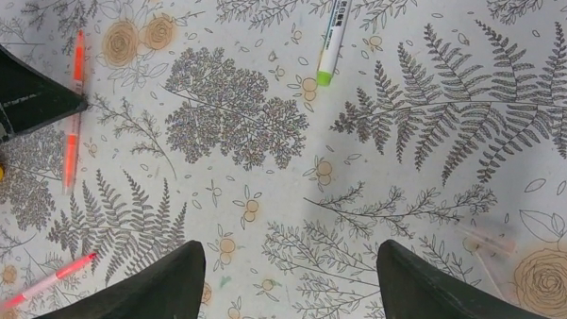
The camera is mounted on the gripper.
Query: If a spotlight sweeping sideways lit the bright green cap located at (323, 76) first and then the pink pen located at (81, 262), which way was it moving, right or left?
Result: Left
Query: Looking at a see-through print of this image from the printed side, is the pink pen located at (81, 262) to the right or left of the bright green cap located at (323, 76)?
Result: Left
